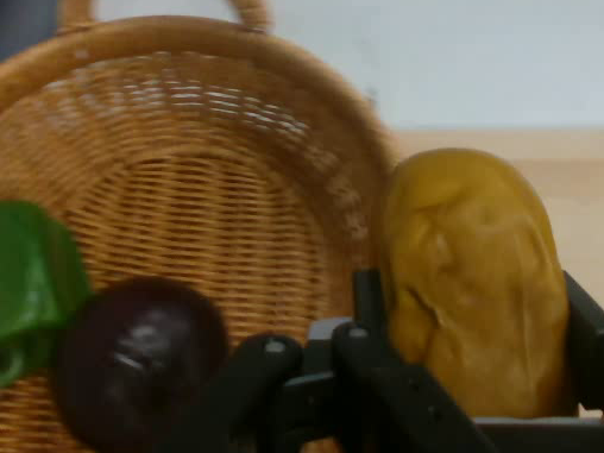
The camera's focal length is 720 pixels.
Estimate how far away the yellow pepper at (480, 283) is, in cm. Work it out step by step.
True span ≈ 3.8 cm
Endpoints: (388, 292), (563, 276)
Span in the image = √((563 - 388)² + (292 - 276)²) = 176 px
Depth = focal length × true span / span in the image = 720 × 3.8 / 176 = 15.5 cm
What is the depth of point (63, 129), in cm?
40.7
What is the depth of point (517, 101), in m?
0.430
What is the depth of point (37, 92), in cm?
38.6
